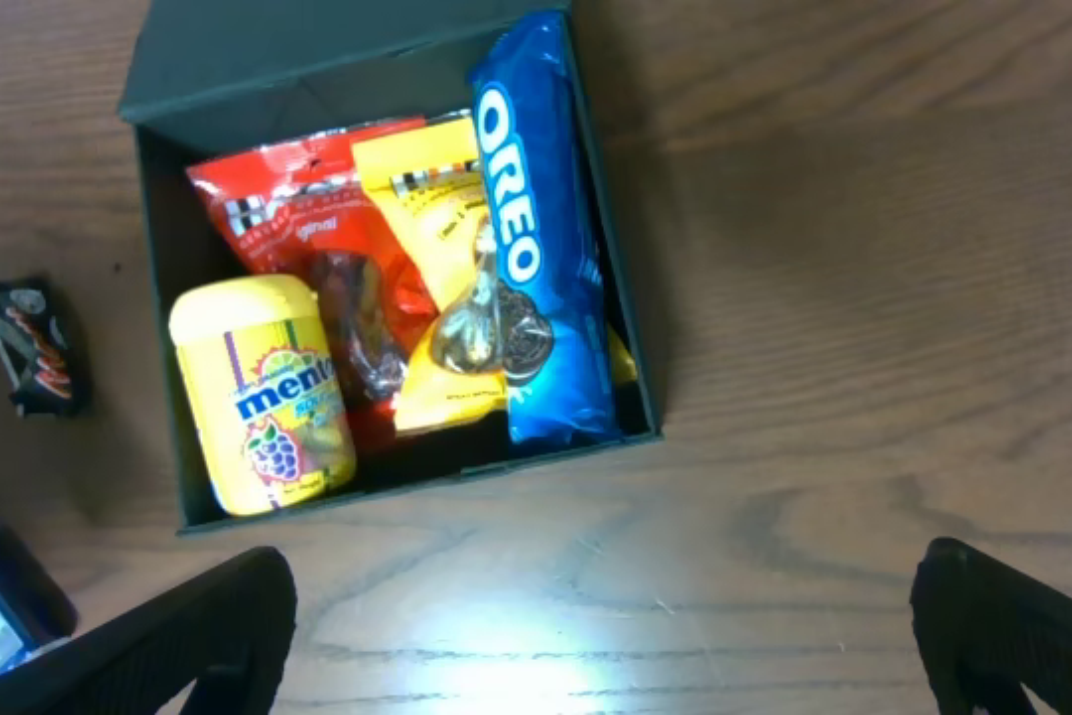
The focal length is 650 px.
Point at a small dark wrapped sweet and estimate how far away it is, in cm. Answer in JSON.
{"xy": [28, 344], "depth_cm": 32.8}
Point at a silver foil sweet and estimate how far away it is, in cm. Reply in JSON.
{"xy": [489, 328], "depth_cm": 28.0}
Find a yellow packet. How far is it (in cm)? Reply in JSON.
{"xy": [435, 199], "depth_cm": 29.5}
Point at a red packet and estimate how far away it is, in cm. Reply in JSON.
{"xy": [288, 199], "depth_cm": 30.5}
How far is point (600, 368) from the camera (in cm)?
24.7
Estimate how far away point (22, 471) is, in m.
0.346
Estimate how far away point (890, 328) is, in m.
0.317
